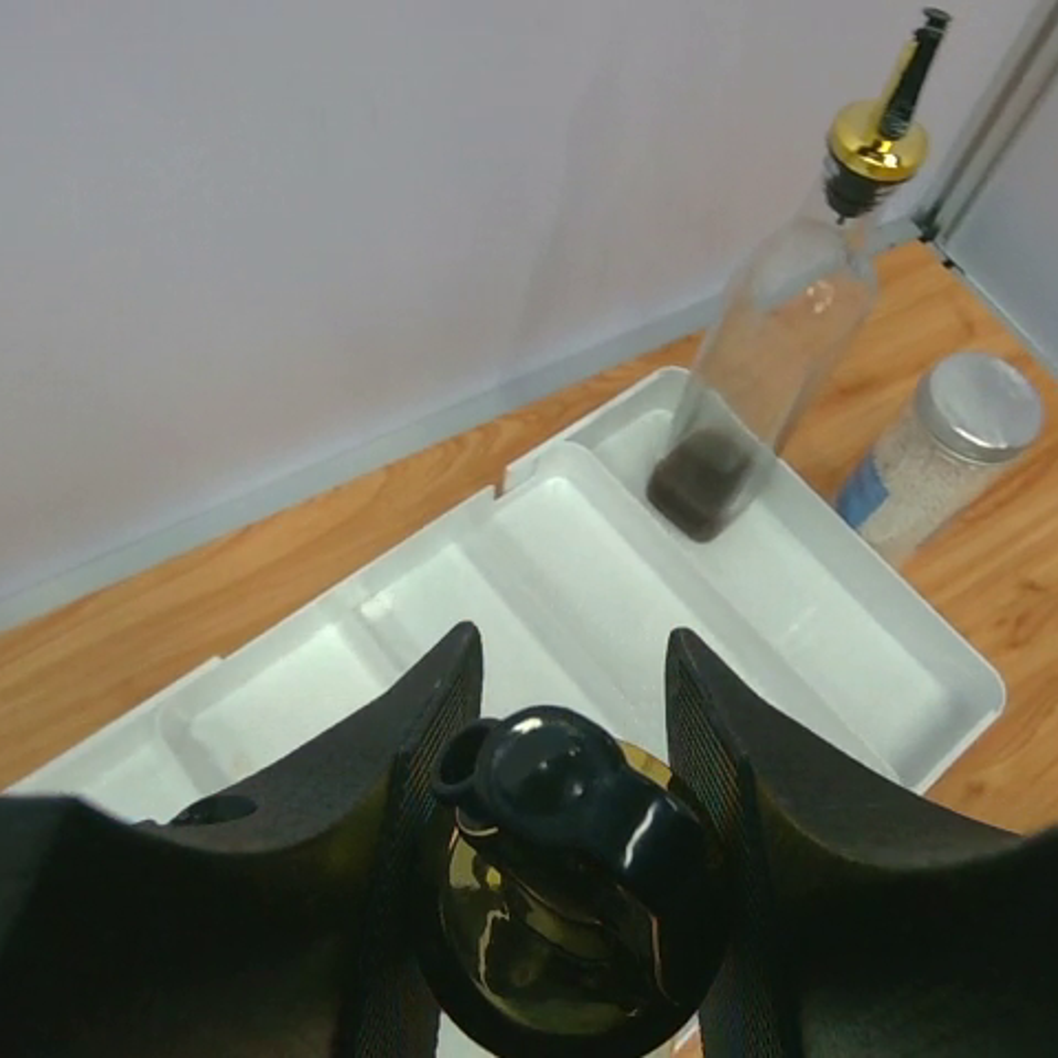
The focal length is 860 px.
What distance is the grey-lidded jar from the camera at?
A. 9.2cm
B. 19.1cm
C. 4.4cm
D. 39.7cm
D
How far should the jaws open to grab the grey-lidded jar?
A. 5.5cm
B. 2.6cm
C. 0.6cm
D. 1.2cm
A
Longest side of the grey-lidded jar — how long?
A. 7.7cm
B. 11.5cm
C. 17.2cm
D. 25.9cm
B
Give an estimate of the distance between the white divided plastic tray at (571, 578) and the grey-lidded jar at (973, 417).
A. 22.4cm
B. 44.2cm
A
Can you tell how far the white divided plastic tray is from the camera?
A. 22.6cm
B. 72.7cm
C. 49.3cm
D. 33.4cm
C
